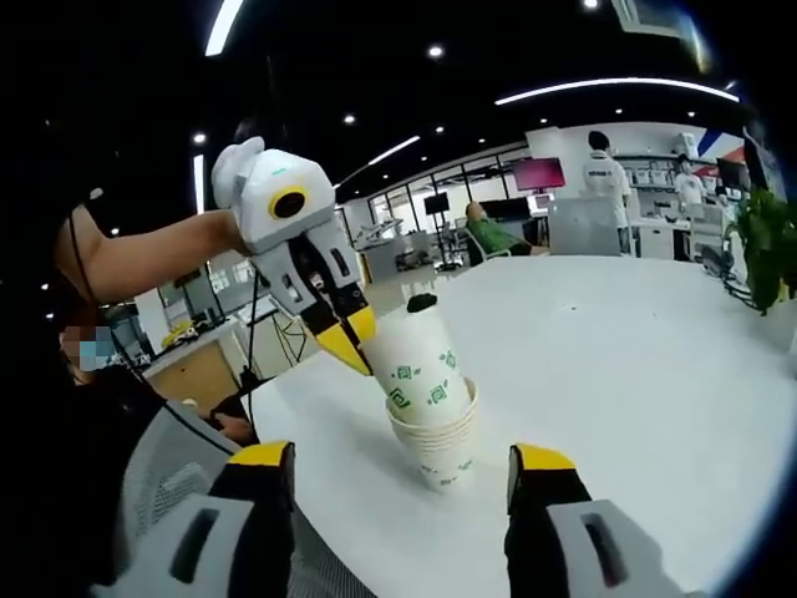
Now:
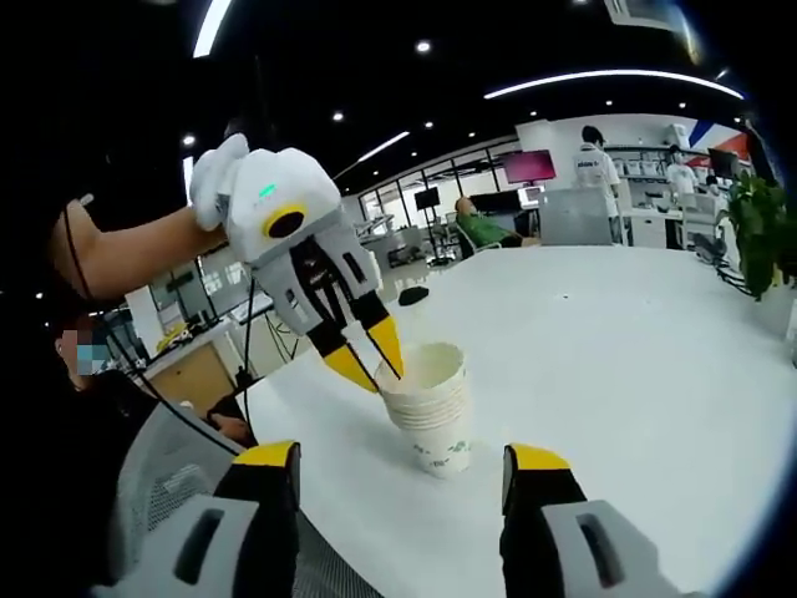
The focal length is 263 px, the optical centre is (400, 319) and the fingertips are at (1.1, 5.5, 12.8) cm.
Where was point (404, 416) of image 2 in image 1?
[405, 424]
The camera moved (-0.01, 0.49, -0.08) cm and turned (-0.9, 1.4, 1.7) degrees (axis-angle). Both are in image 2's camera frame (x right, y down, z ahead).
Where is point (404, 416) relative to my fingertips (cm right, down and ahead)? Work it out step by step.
Same point in image 1: (405, 424)
Lens distortion: small
With the camera's turn undone = (405, 424) rotated by (0.9, -1.4, -1.7) degrees = (402, 419)
Parallax in y = 419 - 416 = 3 px, too small to triangulate
Depth ≈ 19.0 cm
Right of the camera ≈ 0.3 cm
Down from the camera ≈ 7.4 cm
Offset = (right, down, depth) - fingertips = (0.3, 7.4, 19.0) - (1.1, 5.5, 12.8) = (-0.8, 1.9, 6.2) cm
Between the fingers? no
